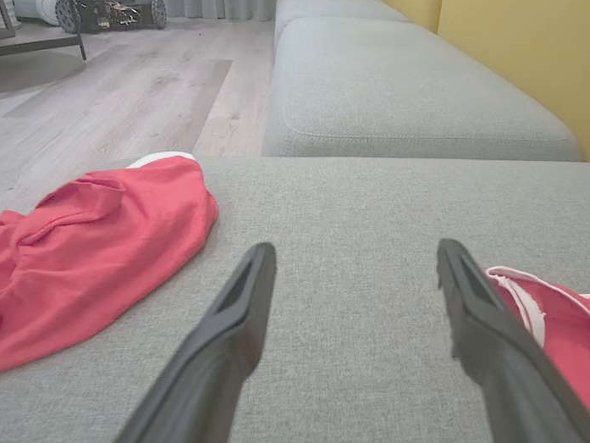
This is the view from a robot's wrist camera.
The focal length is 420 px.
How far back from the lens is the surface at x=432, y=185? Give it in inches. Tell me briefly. The depth of the surface at x=432, y=185 is 16.8 inches.
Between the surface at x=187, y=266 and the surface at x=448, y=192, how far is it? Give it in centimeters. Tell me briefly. The 3D distance between the surface at x=448, y=192 and the surface at x=187, y=266 comes to 26.0 centimeters.
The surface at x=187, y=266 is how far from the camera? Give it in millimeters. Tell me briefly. Relative to the camera, the surface at x=187, y=266 sits at a depth of 331 millimeters.
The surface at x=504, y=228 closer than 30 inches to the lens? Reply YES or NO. YES
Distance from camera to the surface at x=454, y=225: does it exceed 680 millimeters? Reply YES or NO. NO
